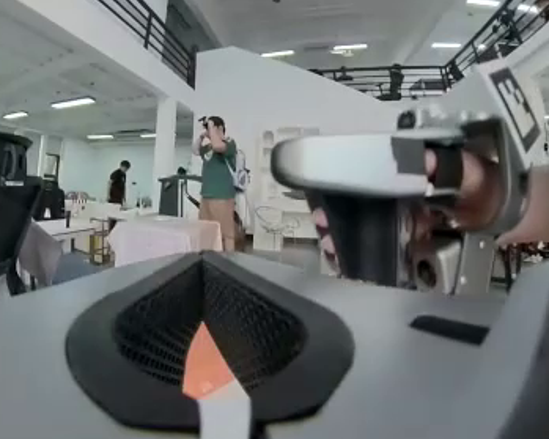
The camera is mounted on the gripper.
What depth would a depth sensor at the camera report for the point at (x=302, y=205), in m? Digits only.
3.7
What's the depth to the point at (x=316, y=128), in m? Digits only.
3.7
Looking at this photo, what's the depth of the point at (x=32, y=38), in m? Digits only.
1.1
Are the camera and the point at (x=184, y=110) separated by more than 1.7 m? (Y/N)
Y.
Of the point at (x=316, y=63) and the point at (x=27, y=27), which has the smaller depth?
point at (x=27, y=27)
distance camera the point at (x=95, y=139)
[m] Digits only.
4.7
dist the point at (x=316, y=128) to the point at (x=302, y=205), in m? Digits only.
1.3
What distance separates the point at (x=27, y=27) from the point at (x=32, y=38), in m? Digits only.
0.2
